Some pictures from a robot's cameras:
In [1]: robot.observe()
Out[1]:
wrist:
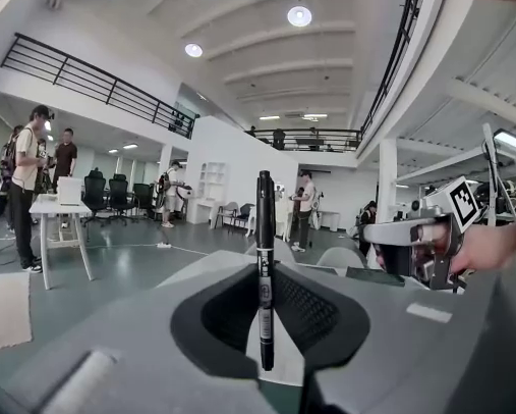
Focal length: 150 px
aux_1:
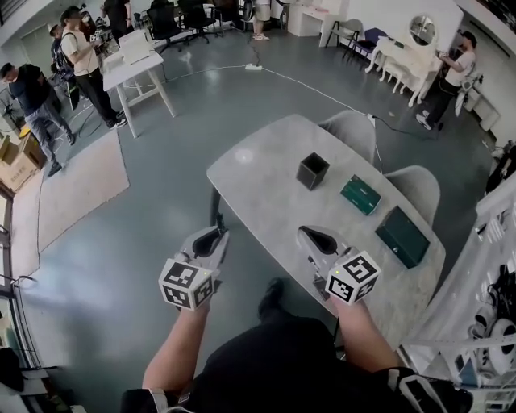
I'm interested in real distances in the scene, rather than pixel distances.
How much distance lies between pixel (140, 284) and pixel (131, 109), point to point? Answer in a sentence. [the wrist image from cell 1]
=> Pixel (131, 109) lies at a distance from pixel (140, 284) of about 4.8 m.
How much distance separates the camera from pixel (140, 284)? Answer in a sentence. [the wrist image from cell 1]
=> The picture puts pixel (140, 284) at a depth of 1.4 m.
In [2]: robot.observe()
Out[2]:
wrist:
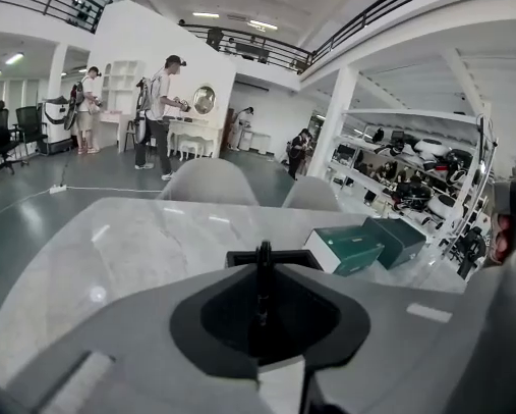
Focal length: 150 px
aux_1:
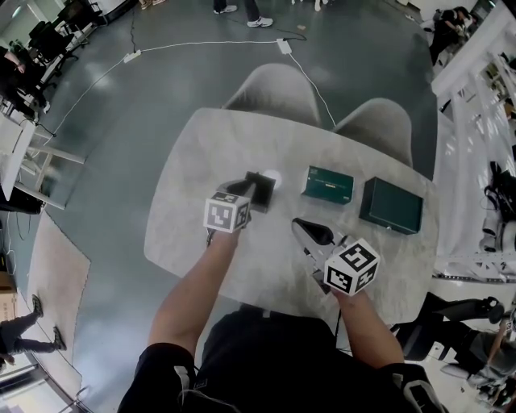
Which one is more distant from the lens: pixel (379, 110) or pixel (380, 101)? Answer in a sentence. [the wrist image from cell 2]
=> In terms of distance to the camera, between pixel (379, 110) and pixel (380, 101) the larger belongs to pixel (380, 101).
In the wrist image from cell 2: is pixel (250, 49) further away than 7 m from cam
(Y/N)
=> N.
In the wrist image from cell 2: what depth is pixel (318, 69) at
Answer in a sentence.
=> Relative to the camera, pixel (318, 69) sits at a depth of 2.6 m.
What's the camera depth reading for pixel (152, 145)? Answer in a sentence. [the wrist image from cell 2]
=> Pixel (152, 145) appears at a camera distance of 3.0 m.
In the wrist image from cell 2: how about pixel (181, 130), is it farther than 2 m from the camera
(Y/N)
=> Y.
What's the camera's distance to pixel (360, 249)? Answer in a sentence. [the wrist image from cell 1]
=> The camera is separated from pixel (360, 249) by 3.7 m.
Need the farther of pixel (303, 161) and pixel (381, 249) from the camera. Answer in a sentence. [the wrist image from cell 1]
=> Looking at pixel (303, 161) and pixel (381, 249), the one further back is pixel (303, 161).
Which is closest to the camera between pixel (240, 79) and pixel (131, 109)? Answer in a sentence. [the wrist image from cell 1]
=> In the depth comparison of pixel (240, 79) and pixel (131, 109), the closer one is pixel (131, 109).
